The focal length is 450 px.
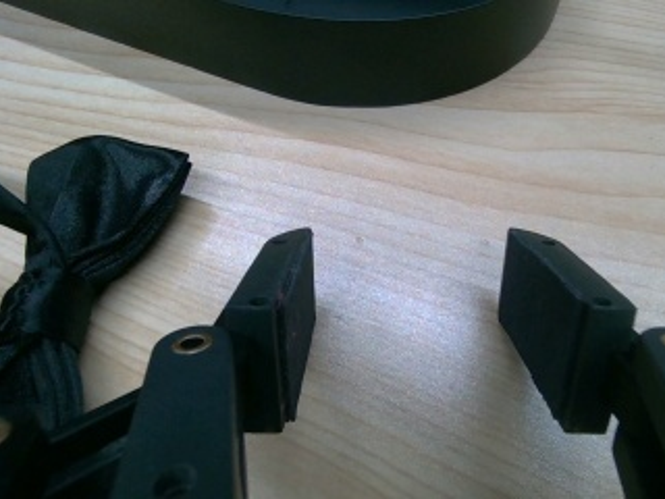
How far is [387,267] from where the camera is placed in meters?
0.115

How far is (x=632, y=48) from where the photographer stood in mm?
151

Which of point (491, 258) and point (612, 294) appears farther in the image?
point (491, 258)

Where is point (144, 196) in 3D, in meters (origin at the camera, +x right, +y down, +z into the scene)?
(-0.048, -0.014, 0.120)

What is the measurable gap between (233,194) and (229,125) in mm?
27

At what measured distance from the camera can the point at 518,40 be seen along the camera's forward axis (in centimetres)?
13.8

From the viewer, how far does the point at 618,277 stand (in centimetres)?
10.9

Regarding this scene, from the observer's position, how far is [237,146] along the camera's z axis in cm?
13.9

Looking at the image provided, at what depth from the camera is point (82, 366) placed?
4.26 inches

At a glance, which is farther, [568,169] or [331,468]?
[568,169]

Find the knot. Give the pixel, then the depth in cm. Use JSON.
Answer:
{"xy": [42, 285], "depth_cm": 10.6}

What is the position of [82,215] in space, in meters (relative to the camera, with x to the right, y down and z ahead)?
(-0.061, -0.008, 0.116)

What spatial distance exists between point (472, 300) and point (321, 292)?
0.123ft

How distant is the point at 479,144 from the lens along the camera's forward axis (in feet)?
0.438

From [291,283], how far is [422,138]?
7.9cm

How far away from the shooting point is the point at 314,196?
12.8 cm

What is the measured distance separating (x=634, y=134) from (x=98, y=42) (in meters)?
0.185
